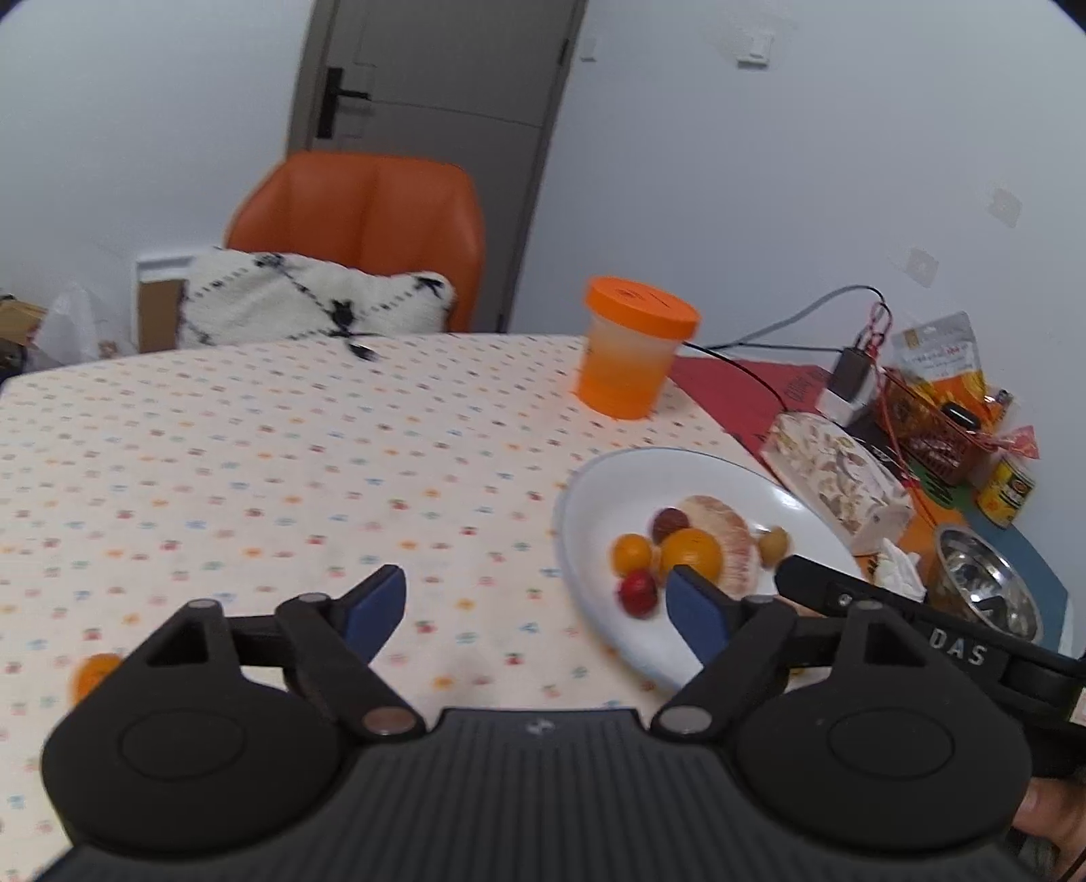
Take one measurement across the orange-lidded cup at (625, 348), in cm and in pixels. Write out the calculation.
Real size ≈ 12.4 cm
Edges: (601, 413), (650, 286)
Size in pixels = √((650 - 601)² + (413 - 286)²) = 136 px
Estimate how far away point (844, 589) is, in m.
0.16
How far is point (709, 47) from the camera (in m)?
0.88
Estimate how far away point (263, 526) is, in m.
0.25
